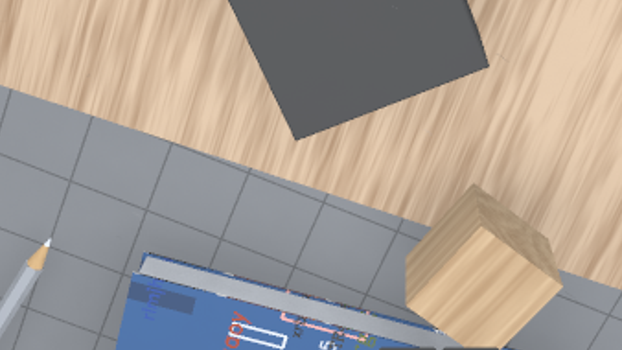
distance from the block at (481, 273) to the spot at pixel (398, 291) - 6cm.
distance from the spot at pixel (490, 334) to the spot at pixel (598, 81) - 11cm.
distance from the spot at pixel (481, 306) to the spot at pixel (494, 85) - 9cm.
distance from the spot at pixel (34, 150) to the spot at pixel (429, 96) - 17cm.
sensor-to-block at (481, 273) distance - 37cm.
